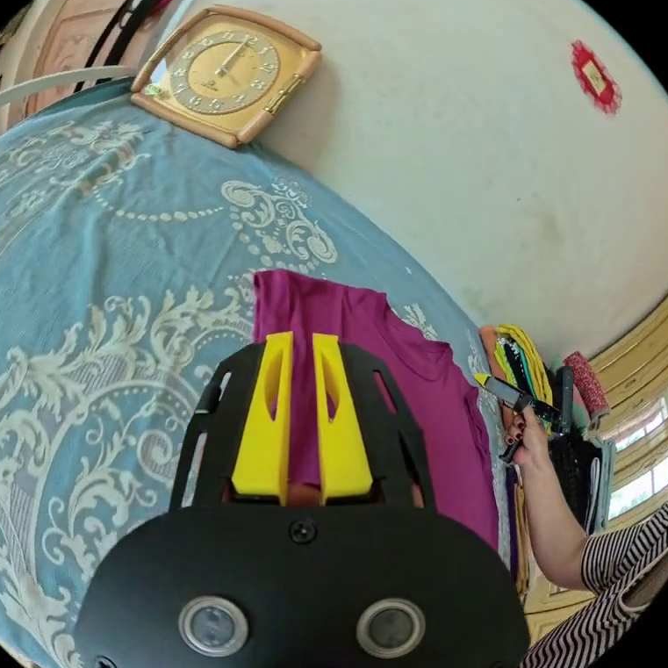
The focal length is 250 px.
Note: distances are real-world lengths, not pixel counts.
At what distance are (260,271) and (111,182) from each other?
277mm

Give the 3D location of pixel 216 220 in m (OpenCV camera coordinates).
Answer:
(-0.173, -0.174, 0.325)

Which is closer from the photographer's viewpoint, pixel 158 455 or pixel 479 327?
pixel 158 455

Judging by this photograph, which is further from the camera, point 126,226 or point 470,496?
point 470,496

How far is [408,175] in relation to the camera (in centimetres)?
68.2

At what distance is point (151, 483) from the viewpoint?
13.1 centimetres

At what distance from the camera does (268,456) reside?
0.07 metres

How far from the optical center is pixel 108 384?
14.3cm

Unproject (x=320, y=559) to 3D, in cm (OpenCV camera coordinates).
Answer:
(-0.1, 4.8, 3.9)

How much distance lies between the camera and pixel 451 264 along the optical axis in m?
0.90

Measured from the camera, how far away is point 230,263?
0.30 meters

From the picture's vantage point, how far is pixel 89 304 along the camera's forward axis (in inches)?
6.14

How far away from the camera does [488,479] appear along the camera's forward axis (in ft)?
1.57

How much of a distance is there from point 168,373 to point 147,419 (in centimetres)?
4.6

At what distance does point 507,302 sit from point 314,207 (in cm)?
97.4

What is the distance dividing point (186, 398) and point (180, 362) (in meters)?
0.04

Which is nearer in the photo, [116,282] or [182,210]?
[116,282]

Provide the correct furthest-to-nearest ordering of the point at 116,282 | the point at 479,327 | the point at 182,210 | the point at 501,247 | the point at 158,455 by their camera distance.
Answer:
the point at 479,327, the point at 501,247, the point at 182,210, the point at 116,282, the point at 158,455

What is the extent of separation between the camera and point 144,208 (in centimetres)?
24.6

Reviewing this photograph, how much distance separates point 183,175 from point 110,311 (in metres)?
0.31

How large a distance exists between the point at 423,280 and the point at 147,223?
78.1cm

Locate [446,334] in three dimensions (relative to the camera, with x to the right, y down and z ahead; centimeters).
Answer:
(33.9, 0.0, 71.0)

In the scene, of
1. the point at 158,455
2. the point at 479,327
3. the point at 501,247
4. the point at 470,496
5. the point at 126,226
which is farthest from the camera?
the point at 479,327
